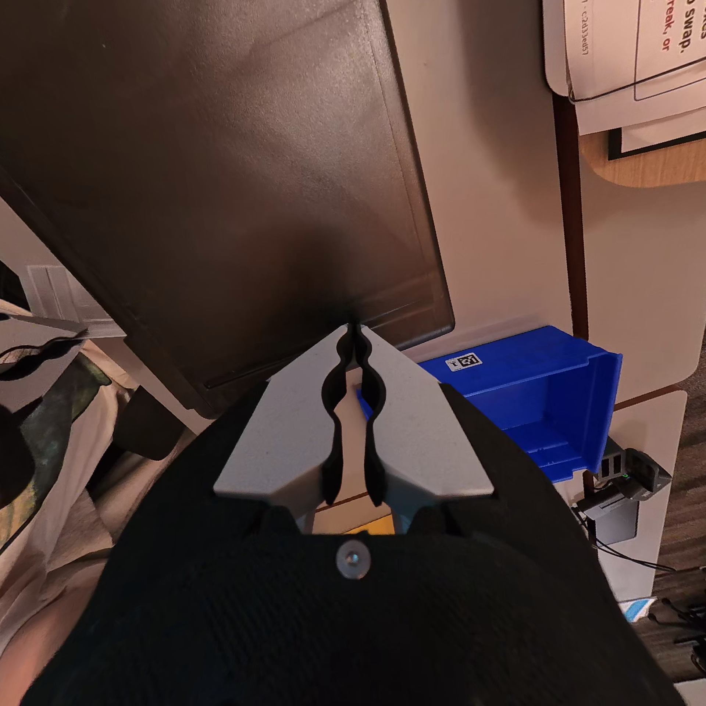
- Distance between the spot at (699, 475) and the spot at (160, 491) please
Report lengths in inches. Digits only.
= 119.3
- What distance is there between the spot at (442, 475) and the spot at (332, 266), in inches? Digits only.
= 4.1
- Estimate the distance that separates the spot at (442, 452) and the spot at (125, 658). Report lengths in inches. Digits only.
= 2.5
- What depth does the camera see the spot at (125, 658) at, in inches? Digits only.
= 1.6
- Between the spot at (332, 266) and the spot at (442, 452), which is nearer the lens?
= spot at (442, 452)
